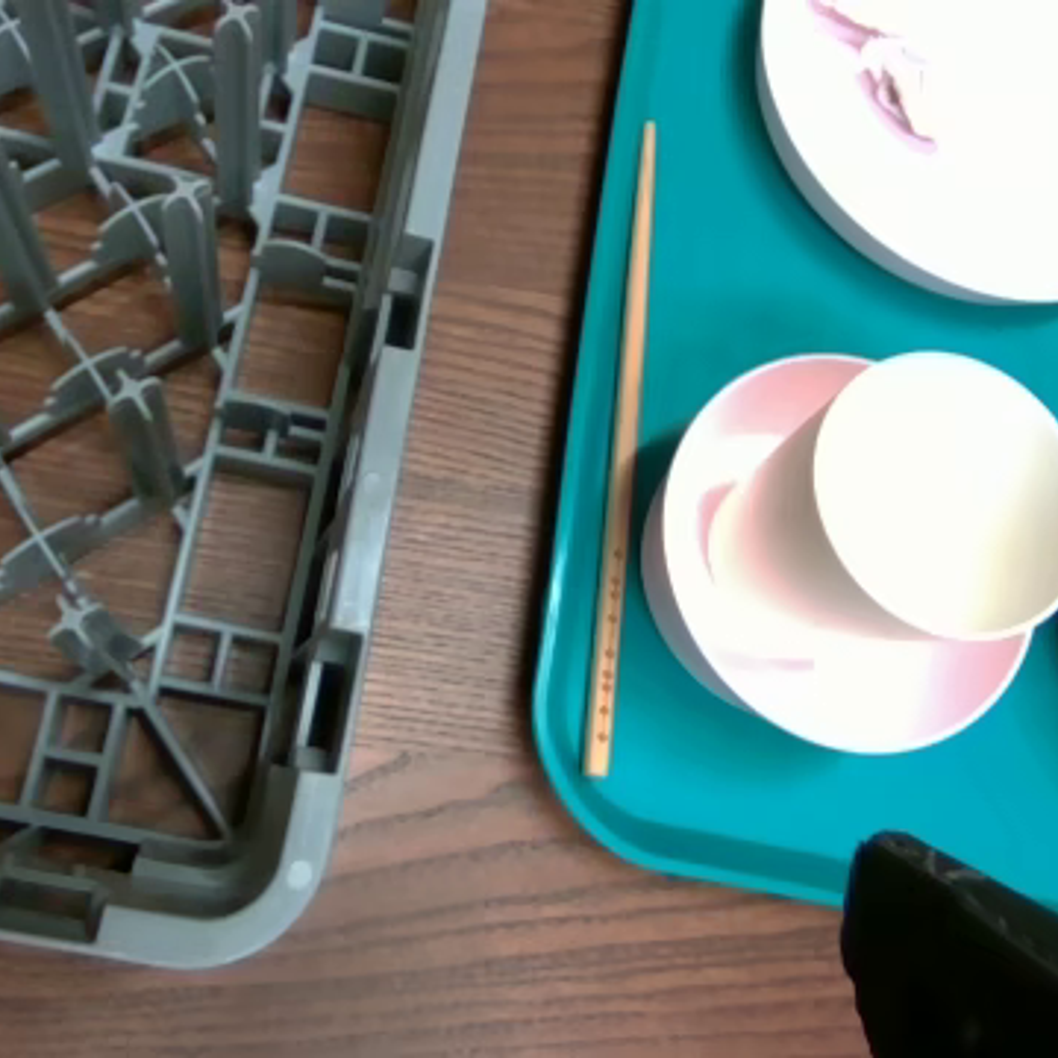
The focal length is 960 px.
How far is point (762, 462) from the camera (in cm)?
27.7
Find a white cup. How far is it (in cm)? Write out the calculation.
Location: (903, 527)
Opposite edges: (887, 358), (908, 637)
Size in the image = sqrt((908 - 887)^2 + (637 - 358)^2) = 280 px
Physical size ≈ 7.1 cm
Depth = focal length * physical size / size in the image = 960 * 7.1 / 280 = 24.3 cm
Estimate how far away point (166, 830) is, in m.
0.269
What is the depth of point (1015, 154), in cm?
37.8
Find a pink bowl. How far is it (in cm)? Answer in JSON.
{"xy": [877, 695], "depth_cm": 28.4}
